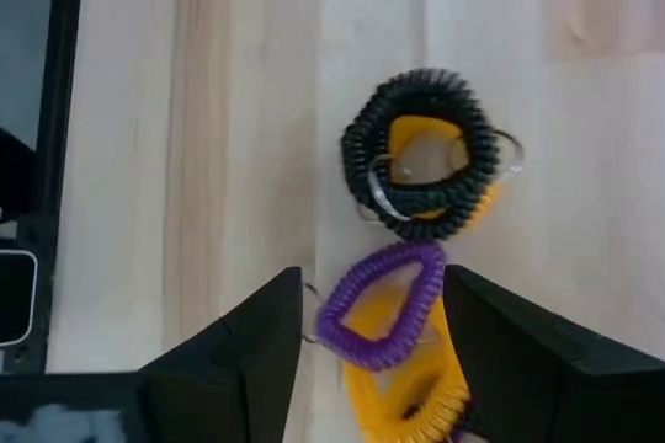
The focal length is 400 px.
[INFO] the purple spring keychain at pixel <378, 355> vertical alignment error from the tool axis, hand camera: 3 cm down
[INFO] the purple spring keychain at pixel <378, 355> z-depth: 13 cm
